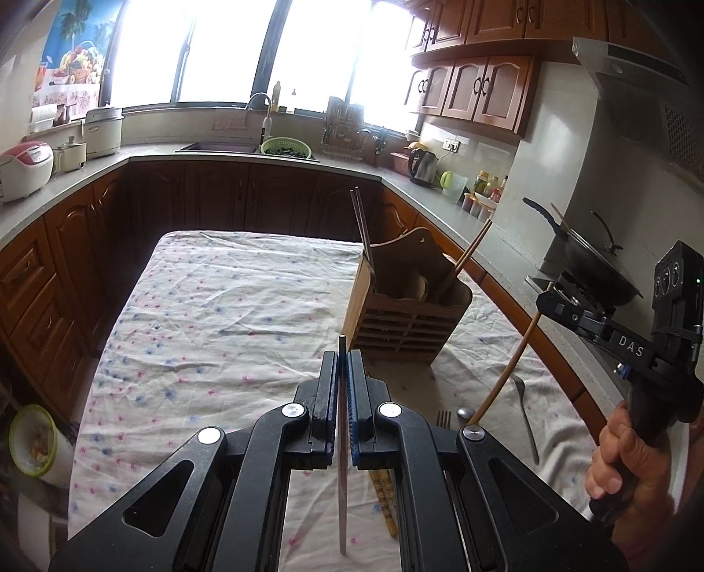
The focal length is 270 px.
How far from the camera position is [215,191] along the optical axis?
1245mm

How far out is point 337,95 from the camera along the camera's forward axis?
1.678 m

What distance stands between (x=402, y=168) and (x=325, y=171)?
65.4cm

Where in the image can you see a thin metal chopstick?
(341, 461)

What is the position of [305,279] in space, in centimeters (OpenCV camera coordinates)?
(-6.1, -1.7, 50.1)

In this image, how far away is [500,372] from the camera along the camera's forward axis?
0.404 metres

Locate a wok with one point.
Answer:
(589, 265)

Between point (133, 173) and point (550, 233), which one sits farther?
point (133, 173)

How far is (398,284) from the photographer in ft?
1.201

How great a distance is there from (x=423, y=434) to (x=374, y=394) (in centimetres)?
2.8

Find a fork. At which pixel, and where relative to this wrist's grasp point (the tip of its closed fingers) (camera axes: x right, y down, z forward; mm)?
(443, 415), offset (139, 134, 184)

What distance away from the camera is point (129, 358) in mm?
265

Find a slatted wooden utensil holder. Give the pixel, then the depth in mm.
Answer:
(401, 313), 327 mm

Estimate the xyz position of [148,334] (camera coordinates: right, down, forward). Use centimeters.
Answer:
(-26.4, 6.3, 30.7)

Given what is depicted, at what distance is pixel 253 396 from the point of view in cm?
28.6

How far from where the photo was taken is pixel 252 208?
1359 mm

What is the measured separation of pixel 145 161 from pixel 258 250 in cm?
111.5

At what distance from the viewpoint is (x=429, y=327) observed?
346 millimetres

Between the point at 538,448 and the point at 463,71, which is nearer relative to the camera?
the point at 538,448

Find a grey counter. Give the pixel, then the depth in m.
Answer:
(154,151), 1.104 m

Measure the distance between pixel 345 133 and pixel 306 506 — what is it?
1.817 metres

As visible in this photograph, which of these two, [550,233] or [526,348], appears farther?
[550,233]
